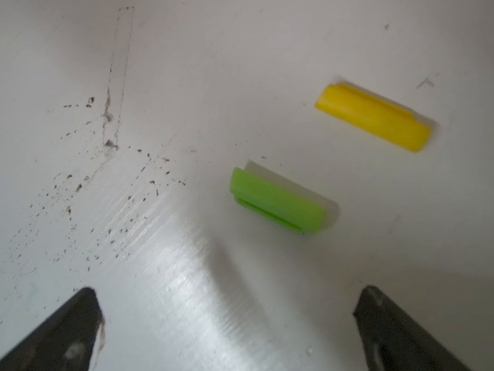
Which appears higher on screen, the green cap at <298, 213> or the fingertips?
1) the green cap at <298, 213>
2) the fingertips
1) the green cap at <298, 213>
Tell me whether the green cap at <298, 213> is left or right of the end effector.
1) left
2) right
2) right
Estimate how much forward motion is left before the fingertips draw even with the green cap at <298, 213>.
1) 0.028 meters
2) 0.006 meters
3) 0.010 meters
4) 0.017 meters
1) 0.028 meters
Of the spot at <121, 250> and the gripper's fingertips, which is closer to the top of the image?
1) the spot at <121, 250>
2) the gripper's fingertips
1) the spot at <121, 250>
